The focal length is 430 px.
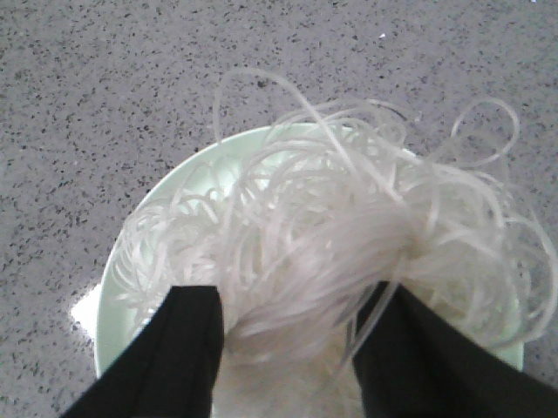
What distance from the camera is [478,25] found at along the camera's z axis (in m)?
0.259

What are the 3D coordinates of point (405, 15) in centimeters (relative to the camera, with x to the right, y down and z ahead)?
(7.8, -11.1, 26.1)

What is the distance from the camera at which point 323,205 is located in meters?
0.138

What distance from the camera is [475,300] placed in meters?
0.137

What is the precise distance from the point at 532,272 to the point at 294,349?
5.97 inches

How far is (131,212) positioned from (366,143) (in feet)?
0.410

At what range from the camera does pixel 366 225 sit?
0.121m

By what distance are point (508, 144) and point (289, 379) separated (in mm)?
182

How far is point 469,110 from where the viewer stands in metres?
0.240

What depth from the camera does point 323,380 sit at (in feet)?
0.410

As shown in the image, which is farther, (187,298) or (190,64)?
(190,64)

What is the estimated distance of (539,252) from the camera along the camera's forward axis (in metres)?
0.212

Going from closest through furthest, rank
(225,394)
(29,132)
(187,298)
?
(187,298)
(225,394)
(29,132)

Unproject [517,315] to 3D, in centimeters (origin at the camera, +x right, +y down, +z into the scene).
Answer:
(10.6, 5.1, 19.0)

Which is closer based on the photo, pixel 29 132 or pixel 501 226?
pixel 501 226

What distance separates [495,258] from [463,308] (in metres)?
0.020

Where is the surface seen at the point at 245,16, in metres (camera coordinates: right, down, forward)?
(-0.019, -0.111, 0.261)

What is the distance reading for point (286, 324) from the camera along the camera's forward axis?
0.374ft

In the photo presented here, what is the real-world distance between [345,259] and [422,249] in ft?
0.089

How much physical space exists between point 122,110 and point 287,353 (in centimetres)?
17.8

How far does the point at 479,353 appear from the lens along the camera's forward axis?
0.079m

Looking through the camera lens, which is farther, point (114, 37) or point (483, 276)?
point (114, 37)

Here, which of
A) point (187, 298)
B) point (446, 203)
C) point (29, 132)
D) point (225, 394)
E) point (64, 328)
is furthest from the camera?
point (29, 132)
